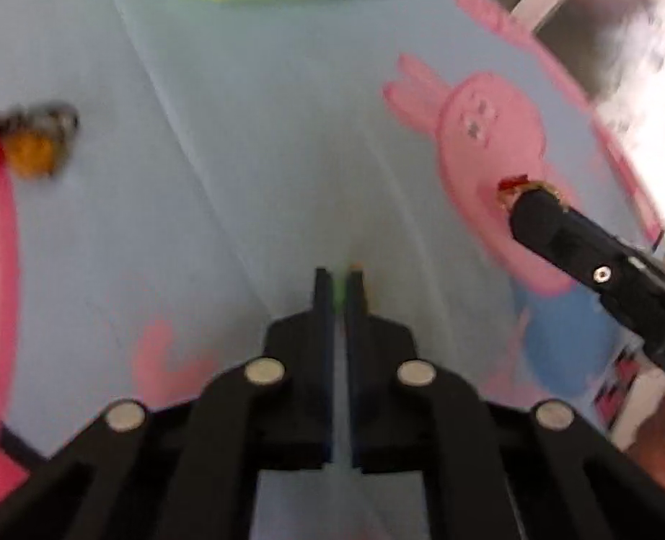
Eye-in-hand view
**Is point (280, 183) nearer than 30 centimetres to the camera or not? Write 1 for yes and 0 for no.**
1

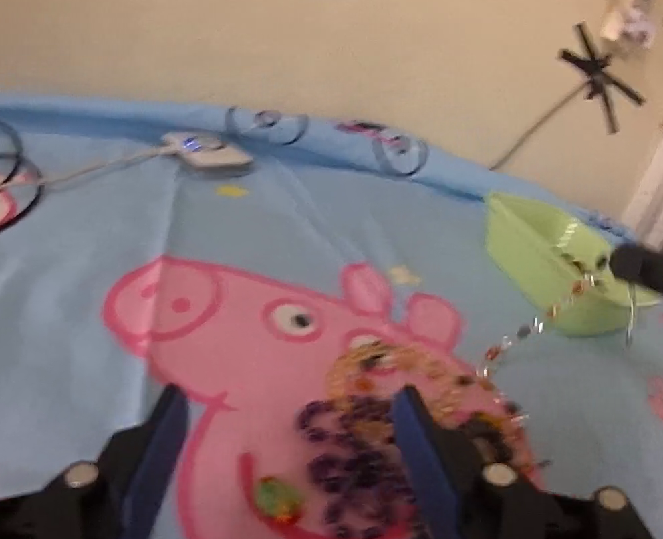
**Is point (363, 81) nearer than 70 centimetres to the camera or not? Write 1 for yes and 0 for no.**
1

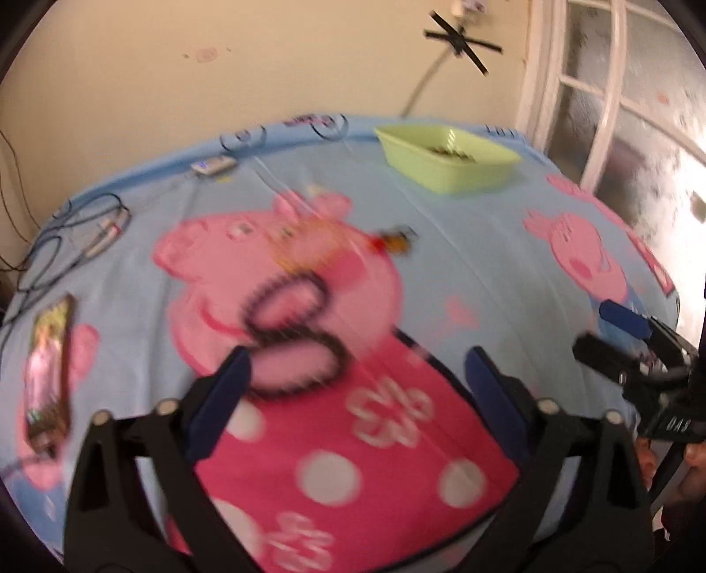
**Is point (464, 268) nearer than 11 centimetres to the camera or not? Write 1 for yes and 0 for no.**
0

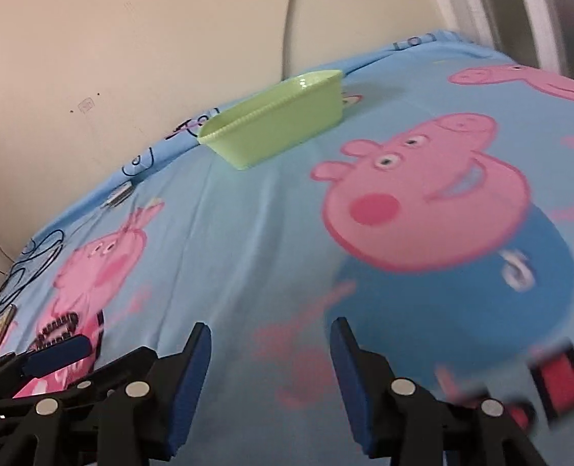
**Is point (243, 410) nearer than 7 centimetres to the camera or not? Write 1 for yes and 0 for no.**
0

